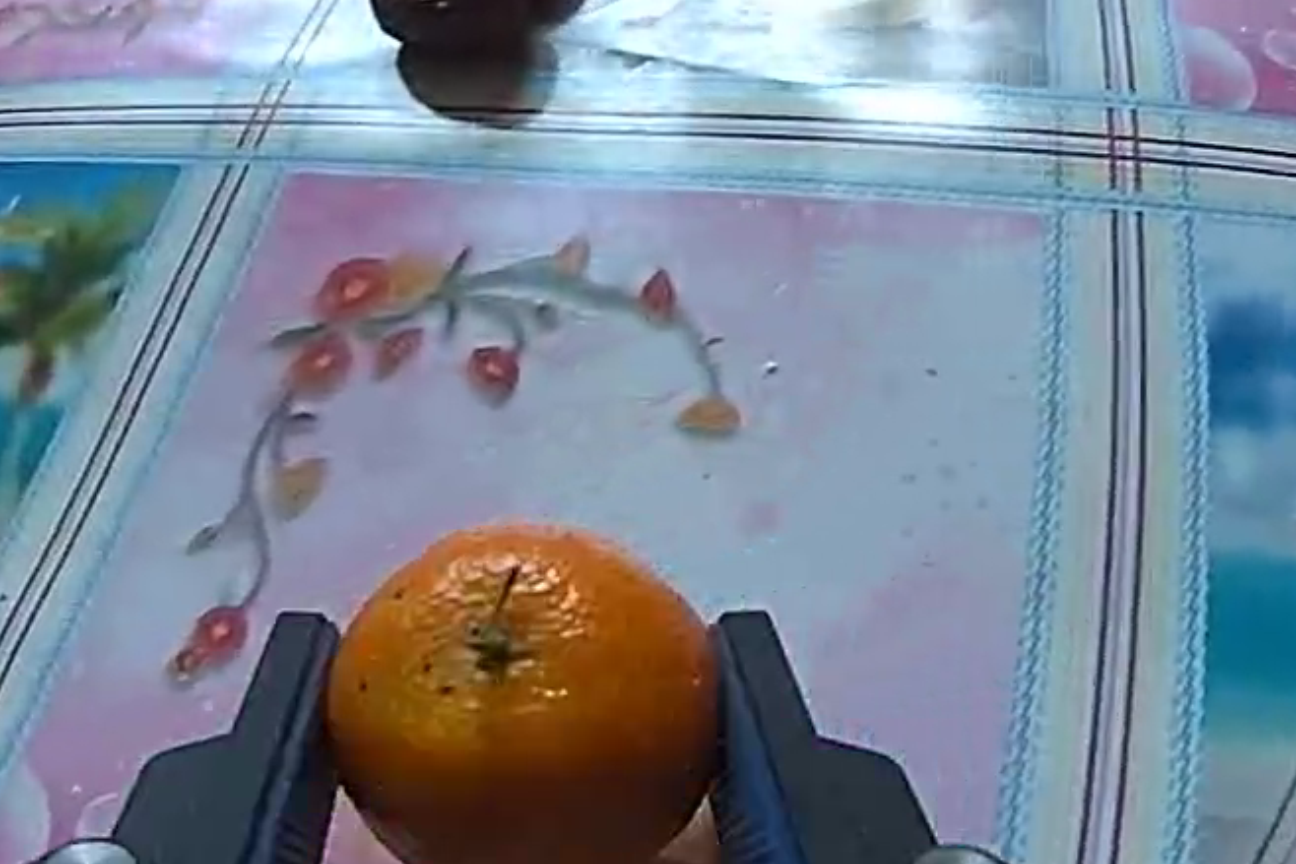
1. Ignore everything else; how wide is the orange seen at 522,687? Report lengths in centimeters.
3.4 centimeters
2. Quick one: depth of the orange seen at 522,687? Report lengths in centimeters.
9.6 centimeters
